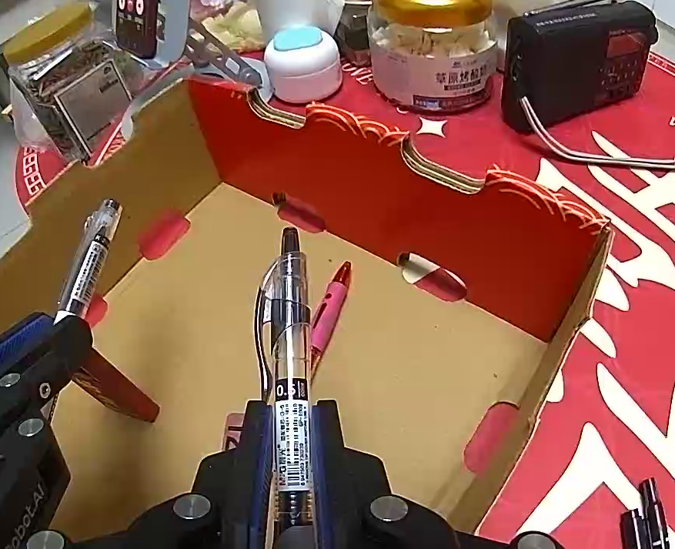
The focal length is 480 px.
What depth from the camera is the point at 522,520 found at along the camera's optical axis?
7.08 inches

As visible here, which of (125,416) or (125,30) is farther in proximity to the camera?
(125,30)

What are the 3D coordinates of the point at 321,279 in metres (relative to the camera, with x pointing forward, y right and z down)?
(0.266, -0.009, 0.003)

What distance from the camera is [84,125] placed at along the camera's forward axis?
43.3 centimetres

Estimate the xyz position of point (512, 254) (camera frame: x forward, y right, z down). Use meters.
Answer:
(0.201, 0.078, -0.009)

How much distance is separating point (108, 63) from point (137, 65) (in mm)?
34

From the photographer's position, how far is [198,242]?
0.294 metres

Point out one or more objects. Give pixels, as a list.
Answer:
- clear-barrelled black pen (289, 383)

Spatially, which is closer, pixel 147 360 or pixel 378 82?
pixel 147 360

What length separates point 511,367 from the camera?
0.730 feet

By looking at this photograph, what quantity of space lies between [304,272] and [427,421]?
111mm

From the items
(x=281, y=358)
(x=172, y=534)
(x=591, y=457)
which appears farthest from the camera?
(x=591, y=457)

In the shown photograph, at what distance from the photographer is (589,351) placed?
8.80 inches

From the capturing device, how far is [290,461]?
10.6 centimetres

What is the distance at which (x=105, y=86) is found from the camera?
425mm

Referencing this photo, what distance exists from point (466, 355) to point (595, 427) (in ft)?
0.253

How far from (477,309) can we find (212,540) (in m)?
0.199

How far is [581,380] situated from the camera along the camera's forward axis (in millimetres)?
215
